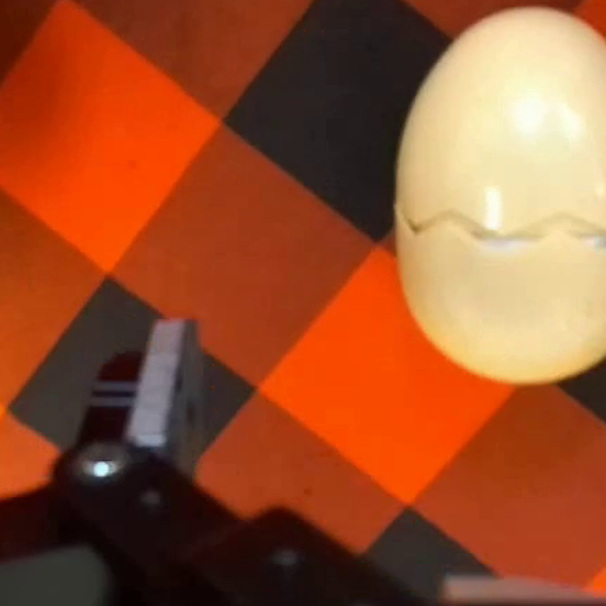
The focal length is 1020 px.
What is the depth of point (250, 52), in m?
0.201
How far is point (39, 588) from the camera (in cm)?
11.1
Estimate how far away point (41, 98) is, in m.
0.208
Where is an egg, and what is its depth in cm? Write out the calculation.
Location: (525, 204)
Opposite edges: (527, 9), (527, 383)
Size in pixels = 383 - 9 = 374 px
True size ≈ 6.3 cm
Distance from the camera = focal length × true size / size in pixels = 1020 × 6.3 / 374 = 17.2 cm
